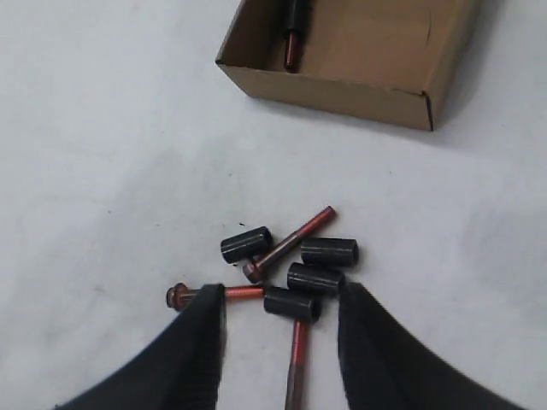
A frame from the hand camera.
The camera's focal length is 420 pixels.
### From the camera's point of view, which is nearer: the bolt @ 297,360 or the surface at 98,255?
the bolt @ 297,360

### Relative to the camera, is the surface at 501,359 farther off than the surface at 90,355?
no

### distance camera the sleeve @ 292,304
A rough figure will do.
about 25 centimeters

### Compared with the surface at 234,352, is the surface at 120,157 closer to the camera?
no

### How distant is the sleeve @ 292,304 from the bolt @ 297,360? A rough figure will do.
about 3 centimeters

### For my depth test, please say which of the surface at 38,215 and the surface at 110,328 is the farther object.
the surface at 38,215

### How much distance lies between the surface at 110,328 and the surface at 120,157, point to point? A rough figure will do.
about 13 centimeters

